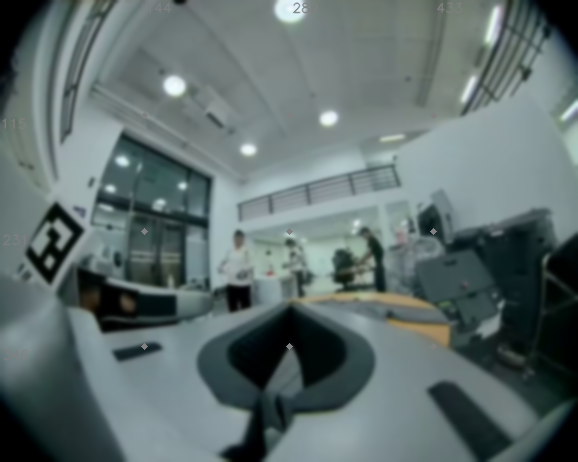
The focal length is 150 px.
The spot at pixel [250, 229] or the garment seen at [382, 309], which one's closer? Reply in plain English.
Weighing the garment seen at [382, 309] against the spot at pixel [250, 229] for camera distance, the nearer is the garment seen at [382, 309].
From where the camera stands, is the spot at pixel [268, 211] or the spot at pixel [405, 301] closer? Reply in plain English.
Between the spot at pixel [268, 211] and the spot at pixel [405, 301], the one closer to the camera is the spot at pixel [405, 301].
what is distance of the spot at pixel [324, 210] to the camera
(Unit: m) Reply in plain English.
The z-distance from the camera to the spot at pixel [324, 210] is 4.63 meters.
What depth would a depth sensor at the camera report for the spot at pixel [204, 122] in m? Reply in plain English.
The distance between the lens and the spot at pixel [204, 122] is 3.79 meters.
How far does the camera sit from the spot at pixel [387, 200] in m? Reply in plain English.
The camera sees the spot at pixel [387, 200] at a depth of 3.85 meters.
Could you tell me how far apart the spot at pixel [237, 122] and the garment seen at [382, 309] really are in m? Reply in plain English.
As the crow flies, the spot at pixel [237, 122] to the garment seen at [382, 309] is 6.10 meters.
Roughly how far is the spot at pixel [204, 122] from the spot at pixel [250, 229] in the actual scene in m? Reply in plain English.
The distance separating the spot at pixel [204, 122] and the spot at pixel [250, 229] is roughly 4.19 meters.
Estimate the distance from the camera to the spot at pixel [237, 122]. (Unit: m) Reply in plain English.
From where the picture was taken, the spot at pixel [237, 122] is about 4.35 meters away.
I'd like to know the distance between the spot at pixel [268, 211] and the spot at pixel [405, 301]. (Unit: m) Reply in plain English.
The Euclidean distance from the spot at pixel [268, 211] to the spot at pixel [405, 301] measures 5.27 meters.
